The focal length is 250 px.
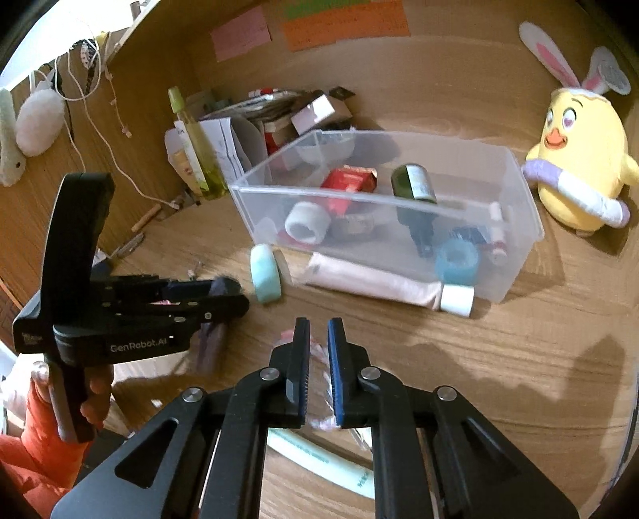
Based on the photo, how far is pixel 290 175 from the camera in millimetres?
281

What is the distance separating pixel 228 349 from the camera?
0.596ft

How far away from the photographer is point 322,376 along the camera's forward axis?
15.2cm

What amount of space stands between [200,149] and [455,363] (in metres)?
0.43

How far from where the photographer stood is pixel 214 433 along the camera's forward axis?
6.0 cm

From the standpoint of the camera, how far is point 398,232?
162 mm

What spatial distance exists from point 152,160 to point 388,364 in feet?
1.75

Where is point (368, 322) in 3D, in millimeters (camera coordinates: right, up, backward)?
(39, -42, -174)

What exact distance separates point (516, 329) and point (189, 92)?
0.68 m

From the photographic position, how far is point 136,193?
1.267 feet

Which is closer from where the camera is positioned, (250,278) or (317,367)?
(317,367)

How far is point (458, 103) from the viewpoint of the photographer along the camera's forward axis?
0.26 meters

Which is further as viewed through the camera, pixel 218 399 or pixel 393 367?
pixel 393 367

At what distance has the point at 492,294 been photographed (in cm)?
15.3

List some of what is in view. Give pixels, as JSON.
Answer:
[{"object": "yellow chick plush", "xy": [579, 172]}, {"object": "clear plastic bin", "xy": [519, 256]}]

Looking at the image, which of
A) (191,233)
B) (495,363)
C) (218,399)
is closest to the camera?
(218,399)

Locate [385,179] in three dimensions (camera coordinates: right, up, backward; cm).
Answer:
(9.2, 11.3, -30.0)

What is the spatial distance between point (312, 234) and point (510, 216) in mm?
189
